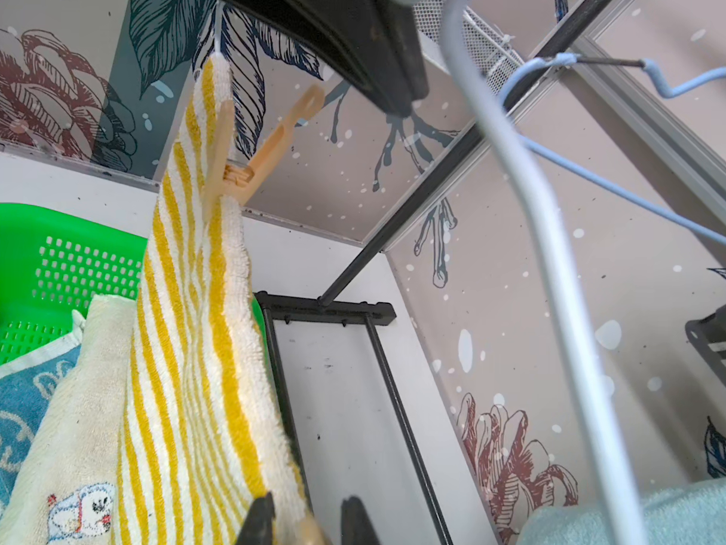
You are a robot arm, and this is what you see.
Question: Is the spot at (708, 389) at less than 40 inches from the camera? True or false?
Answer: true

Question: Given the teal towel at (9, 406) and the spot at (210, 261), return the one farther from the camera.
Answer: For the teal towel at (9, 406) versus the spot at (210, 261), the deeper object is the teal towel at (9, 406).

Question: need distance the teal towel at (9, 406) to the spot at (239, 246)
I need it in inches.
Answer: Taking depth into account, the teal towel at (9, 406) and the spot at (239, 246) are 10.4 inches apart.

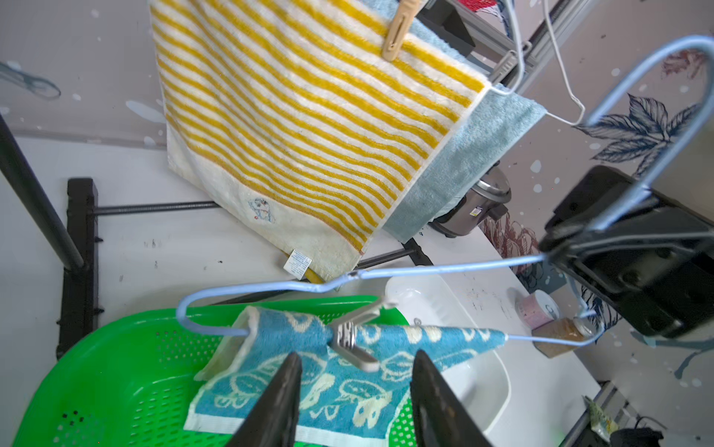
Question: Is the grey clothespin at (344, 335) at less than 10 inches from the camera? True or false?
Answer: true

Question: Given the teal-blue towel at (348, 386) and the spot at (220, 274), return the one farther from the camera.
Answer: For the teal-blue towel at (348, 386) versus the spot at (220, 274), the deeper object is the spot at (220, 274).

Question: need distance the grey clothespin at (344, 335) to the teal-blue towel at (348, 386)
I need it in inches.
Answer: Taking depth into account, the grey clothespin at (344, 335) and the teal-blue towel at (348, 386) are 3.8 inches apart.

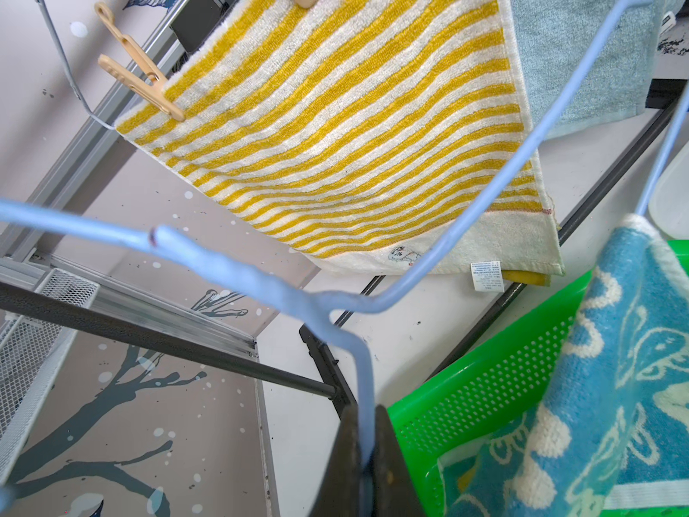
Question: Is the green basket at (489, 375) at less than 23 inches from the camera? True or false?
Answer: true

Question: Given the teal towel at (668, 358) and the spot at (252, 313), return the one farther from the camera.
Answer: For the teal towel at (668, 358) versus the spot at (252, 313), the deeper object is the spot at (252, 313).

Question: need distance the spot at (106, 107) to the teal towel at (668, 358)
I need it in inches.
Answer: Taking depth into account, the spot at (106, 107) and the teal towel at (668, 358) are 24.0 inches apart.

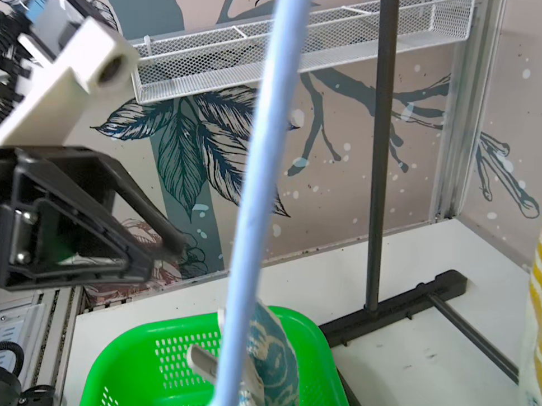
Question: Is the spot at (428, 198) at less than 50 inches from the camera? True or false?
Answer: true

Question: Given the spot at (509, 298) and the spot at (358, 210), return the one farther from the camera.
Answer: For the spot at (509, 298) versus the spot at (358, 210), the deeper object is the spot at (358, 210).

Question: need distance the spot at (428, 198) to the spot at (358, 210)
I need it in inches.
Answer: Taking depth into account, the spot at (428, 198) and the spot at (358, 210) are 5.8 inches apart.

